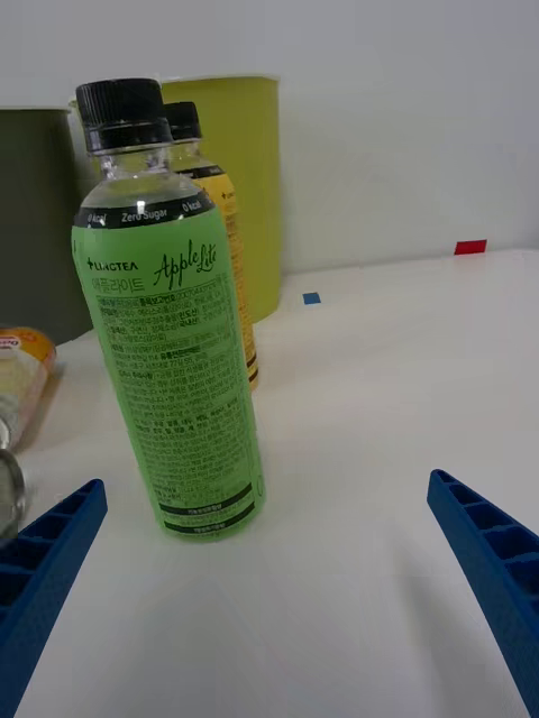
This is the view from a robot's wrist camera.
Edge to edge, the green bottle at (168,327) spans 6 cm.
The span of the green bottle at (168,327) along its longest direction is 20 cm.
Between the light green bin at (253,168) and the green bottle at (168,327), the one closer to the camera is the green bottle.
